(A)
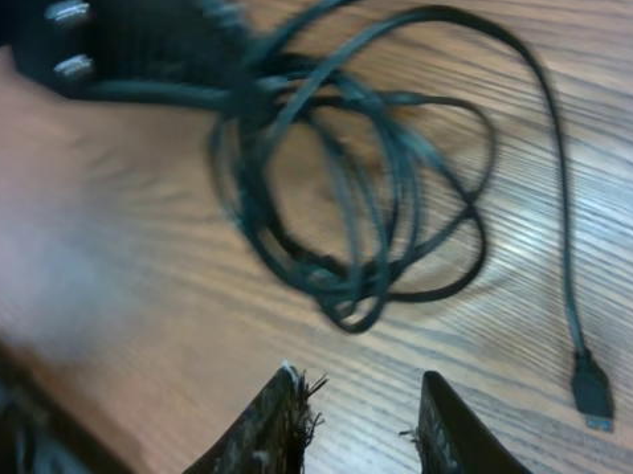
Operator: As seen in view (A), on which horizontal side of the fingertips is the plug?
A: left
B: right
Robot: B
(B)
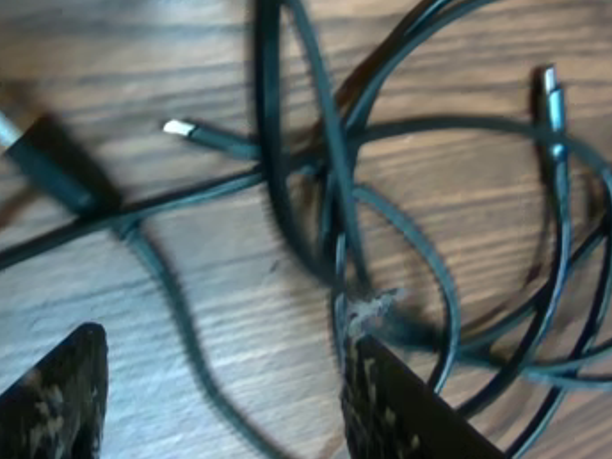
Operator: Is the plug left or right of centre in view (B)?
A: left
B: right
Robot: A
